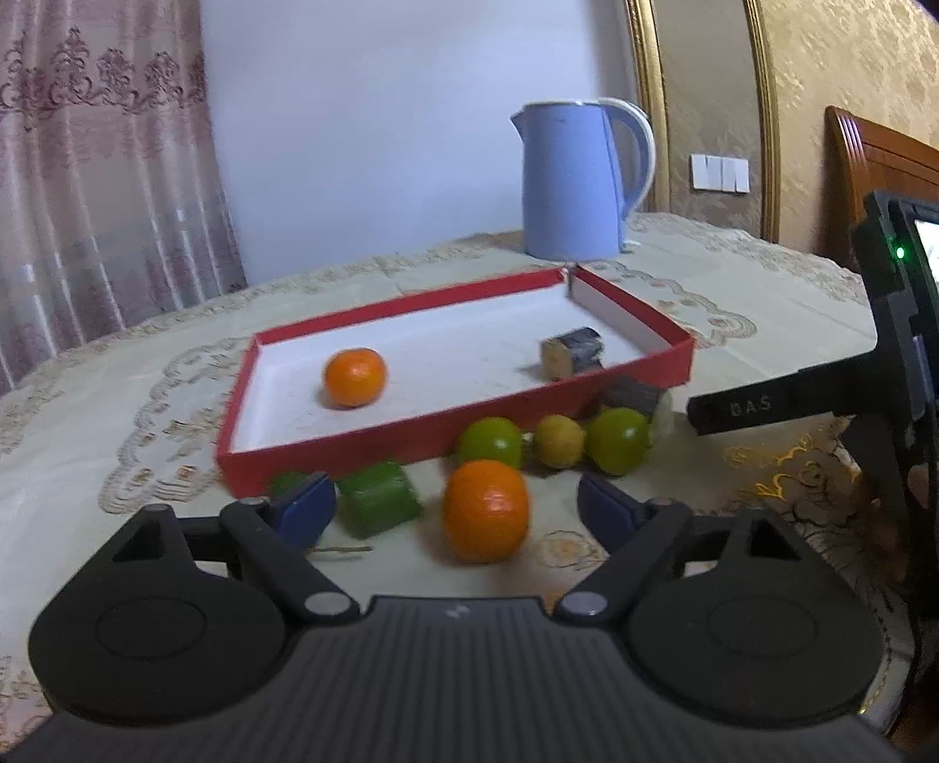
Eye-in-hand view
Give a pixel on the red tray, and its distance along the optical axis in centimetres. (411, 438), 23.4 centimeters
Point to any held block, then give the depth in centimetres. Can't see any held block.
